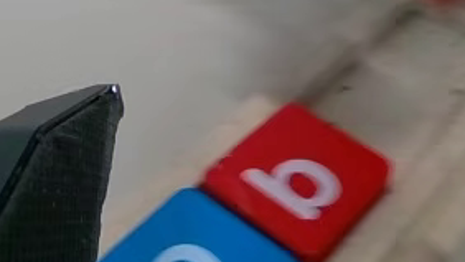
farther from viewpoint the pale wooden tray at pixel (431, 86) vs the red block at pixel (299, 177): pale wooden tray
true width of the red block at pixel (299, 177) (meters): 0.031
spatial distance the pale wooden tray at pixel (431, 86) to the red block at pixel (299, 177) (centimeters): 5.4
